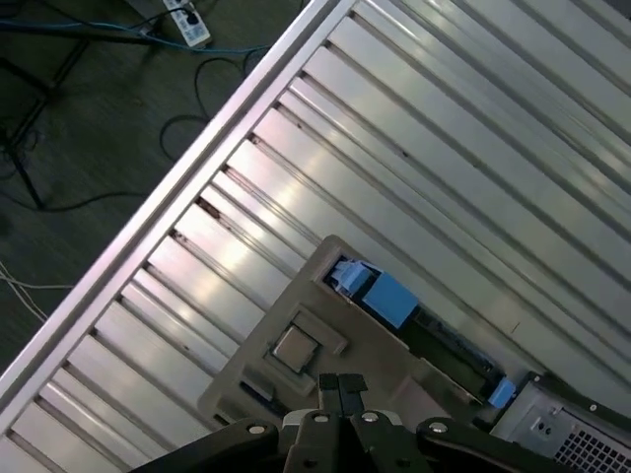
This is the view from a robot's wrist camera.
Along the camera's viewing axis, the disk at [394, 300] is 21.9 cm out.
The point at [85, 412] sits 36.5 cm from the camera.
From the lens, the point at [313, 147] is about 38.3 cm away.
